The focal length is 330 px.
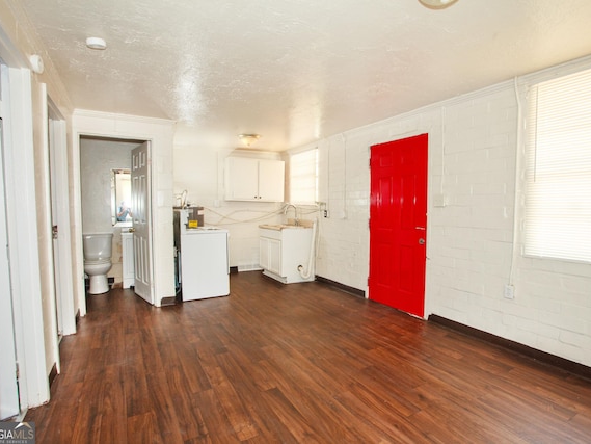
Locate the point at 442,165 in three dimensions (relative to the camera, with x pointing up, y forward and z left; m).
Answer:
(0.59, 3.39, -1.55)

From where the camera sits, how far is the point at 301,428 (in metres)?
1.85

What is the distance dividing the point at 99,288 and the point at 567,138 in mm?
5594

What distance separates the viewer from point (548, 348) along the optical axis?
102 inches

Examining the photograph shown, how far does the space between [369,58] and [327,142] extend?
111 inches

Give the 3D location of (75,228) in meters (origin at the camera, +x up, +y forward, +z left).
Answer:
(-0.07, 3.58, 2.39)

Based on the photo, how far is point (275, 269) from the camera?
17.8ft

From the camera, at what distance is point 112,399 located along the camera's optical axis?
2.14 metres

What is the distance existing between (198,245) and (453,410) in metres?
3.37

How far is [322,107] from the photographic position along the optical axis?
141 inches

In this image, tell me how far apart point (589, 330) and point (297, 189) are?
4568mm

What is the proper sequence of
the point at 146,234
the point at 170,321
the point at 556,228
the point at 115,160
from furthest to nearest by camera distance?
the point at 115,160, the point at 146,234, the point at 170,321, the point at 556,228

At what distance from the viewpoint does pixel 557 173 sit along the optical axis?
2528 millimetres

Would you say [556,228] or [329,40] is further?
[556,228]

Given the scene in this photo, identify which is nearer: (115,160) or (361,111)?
(361,111)

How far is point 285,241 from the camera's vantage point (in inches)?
207

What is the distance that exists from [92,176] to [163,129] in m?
1.65

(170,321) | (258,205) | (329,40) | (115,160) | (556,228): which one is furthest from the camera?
(258,205)

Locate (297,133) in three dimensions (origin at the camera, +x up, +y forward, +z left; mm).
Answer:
(1324, 4875, -34)

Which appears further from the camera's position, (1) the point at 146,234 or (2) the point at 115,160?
(2) the point at 115,160

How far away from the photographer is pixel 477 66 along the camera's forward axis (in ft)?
8.22

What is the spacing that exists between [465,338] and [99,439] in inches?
119

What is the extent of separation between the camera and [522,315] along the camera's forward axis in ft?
9.04
